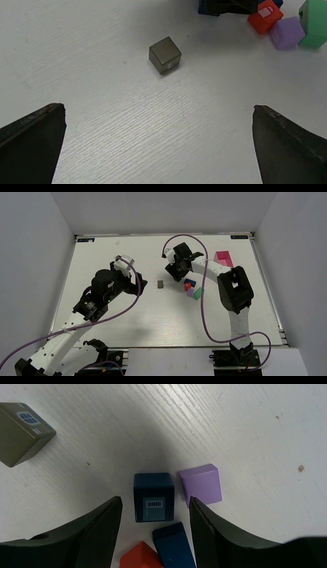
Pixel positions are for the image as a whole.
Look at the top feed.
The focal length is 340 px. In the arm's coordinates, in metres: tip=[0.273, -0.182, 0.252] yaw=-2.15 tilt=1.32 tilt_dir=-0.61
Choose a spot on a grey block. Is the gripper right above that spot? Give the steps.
Grey block: at (165, 55)
Spot straight below the gripper: (140, 180)
Error right in the image: about 0.023 m
Error up in the image: about 0.138 m
Image right, in the arm's axes = (cos(yaw), sin(yaw)) = (cos(-2.15), sin(-2.15)) = (-0.547, -0.837)
Image up, in the arm's axes = (-sin(yaw), cos(yaw)) = (0.837, -0.547)
Move = error right * image right + error up * image up = 0.023 * (-0.547, -0.837) + 0.138 * (0.837, -0.547) = (0.103, -0.095) m
Target = tip + move = (0.273, -0.182) + (0.103, -0.095) = (0.376, -0.277) m
Length of the move = sqrt(0.103^2 + (-0.095)^2) = 0.140 m
Lined up (within 0.02 m)? 0.140 >= 0.02, so no
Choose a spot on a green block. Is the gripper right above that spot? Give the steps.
Green block: at (315, 22)
Spot straight below the gripper: (140, 180)
Error right in the image: about 0.217 m
Error up in the image: about 0.194 m
Image right, in the arm's axes = (cos(yaw), sin(yaw)) = (cos(-2.15), sin(-2.15)) = (-0.547, -0.837)
Image up, in the arm's axes = (-sin(yaw), cos(yaw)) = (0.837, -0.547)
Move = error right * image right + error up * image up = 0.217 * (-0.547, -0.837) + 0.194 * (0.837, -0.547) = (0.044, -0.288) m
Target = tip + move = (0.273, -0.182) + (0.044, -0.288) = (0.317, -0.470) m
Length of the move = sqrt(0.044^2 + (-0.288)^2) = 0.291 m
Lined up (within 0.02 m)? 0.291 >= 0.02, so no
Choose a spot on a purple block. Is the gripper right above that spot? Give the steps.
Purple block: at (287, 33)
Spot straight below the gripper: (140, 180)
Error right in the image: about 0.177 m
Error up in the image: about 0.178 m
Image right, in the arm's axes = (cos(yaw), sin(yaw)) = (cos(-2.15), sin(-2.15)) = (-0.547, -0.837)
Image up, in the arm's axes = (-sin(yaw), cos(yaw)) = (0.837, -0.547)
Move = error right * image right + error up * image up = 0.177 * (-0.547, -0.837) + 0.178 * (0.837, -0.547) = (0.052, -0.246) m
Target = tip + move = (0.273, -0.182) + (0.052, -0.246) = (0.325, -0.428) m
Length of the move = sqrt(0.052^2 + (-0.246)^2) = 0.251 m
Lined up (within 0.02 m)? 0.251 >= 0.02, so no
